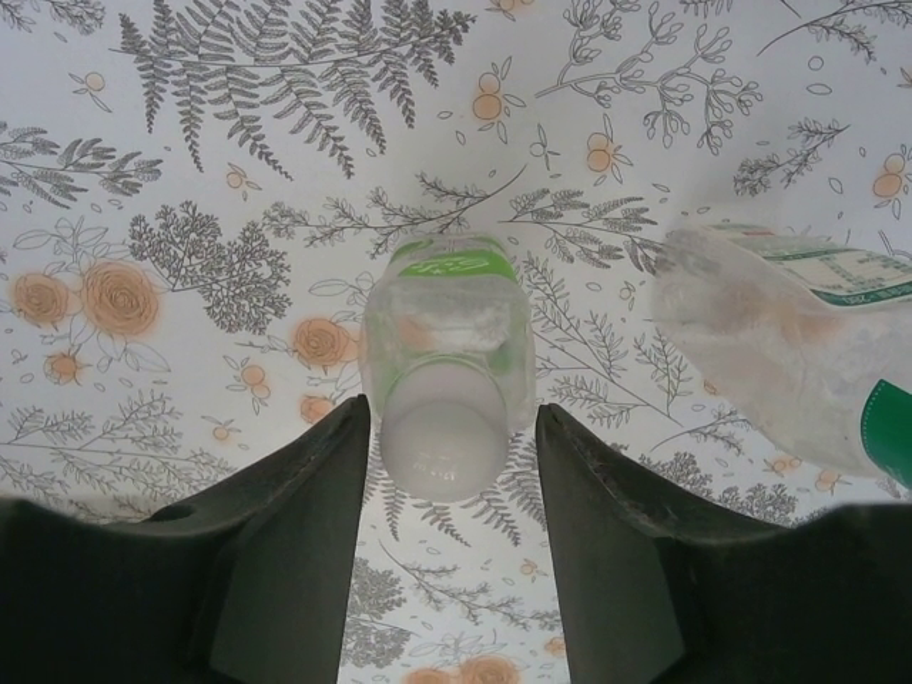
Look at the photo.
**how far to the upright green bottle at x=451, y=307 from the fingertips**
about 3.2 cm

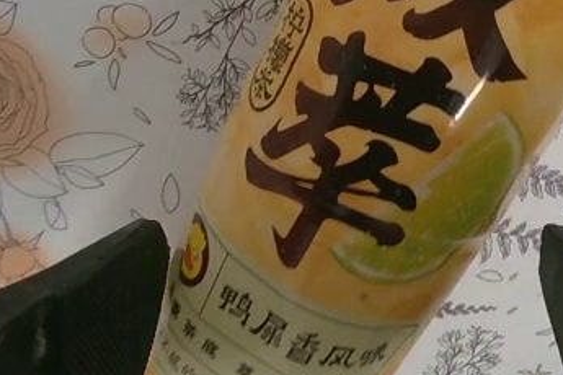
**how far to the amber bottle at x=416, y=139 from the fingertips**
about 4.8 cm

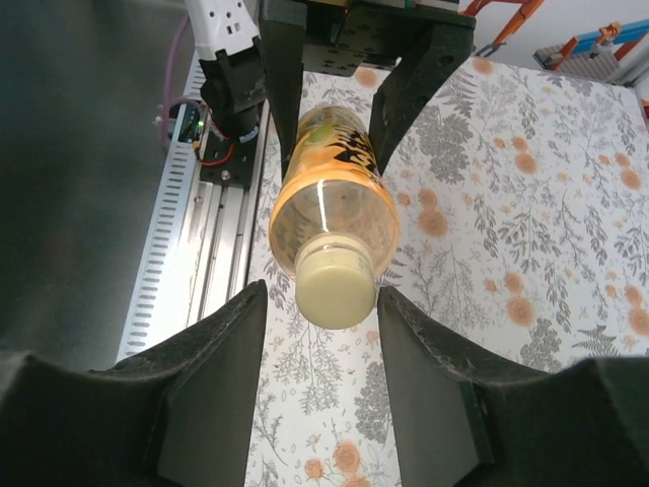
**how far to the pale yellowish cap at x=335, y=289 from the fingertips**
about 0.7 cm

